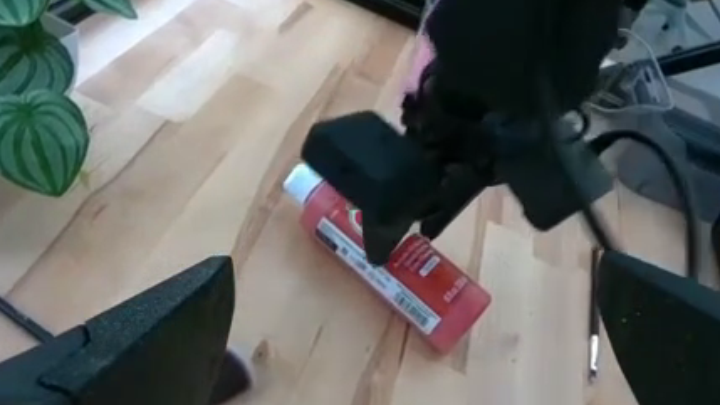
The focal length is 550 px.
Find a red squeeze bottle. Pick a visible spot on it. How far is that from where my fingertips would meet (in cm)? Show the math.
Where the fingertips would meet: pixel (417, 276), depth: about 11.0 cm
Red squeeze bottle: pixel (423, 286), depth: about 34.5 cm
Ahead = object depth - fingertip depth = 34.5 - 11.0 = 23.5 cm
Right of the fingertips: about 2.6 cm
Down from the fingertips: about 4.7 cm
Distance = sqrt(ahead^2 + right^2 + down^2) = sqrt(23.5^2 + 2.6^2 + 4.7^2) = 24.1 cm
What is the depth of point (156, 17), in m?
0.525
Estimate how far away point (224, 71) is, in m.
0.500
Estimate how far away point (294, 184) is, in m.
0.391
